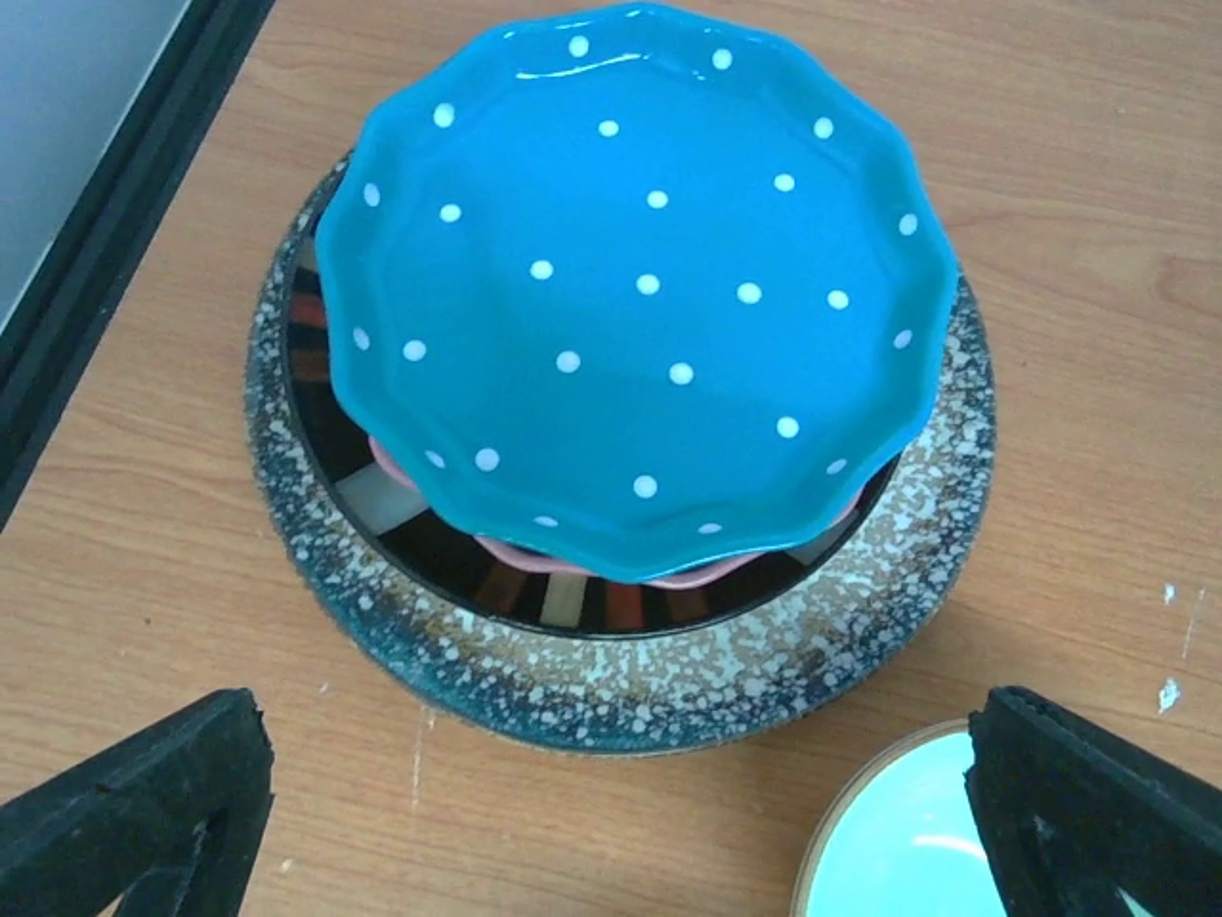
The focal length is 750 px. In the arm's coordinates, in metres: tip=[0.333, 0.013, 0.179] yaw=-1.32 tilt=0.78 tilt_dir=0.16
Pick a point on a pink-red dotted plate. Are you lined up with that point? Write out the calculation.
Pink-red dotted plate: pixel (726, 568)
Going straight down, the gripper lands at: (575, 729)
Error right in the picture ≈ 0.043 m
Error up in the picture ≈ 0.045 m
Picture right, in the arm's axes = (cos(yaw), sin(yaw)) = (cos(-1.32), sin(-1.32)) = (0.248, -0.969)
Picture up, in the arm's axes = (-sin(yaw), cos(yaw)) = (0.969, 0.248)
Move = error right · picture right + error up · picture up = 0.043 · (0.248, -0.969) + 0.045 · (0.969, 0.248) = (0.054, -0.031) m
Goal = tip + move = (0.333, 0.013) + (0.054, -0.031) = (0.387, -0.018) m
Distance to move = √(0.054² + (-0.031)²) = 0.062 m
Lined up (within 0.02 m)? 0.062 ≥ 0.02, so no
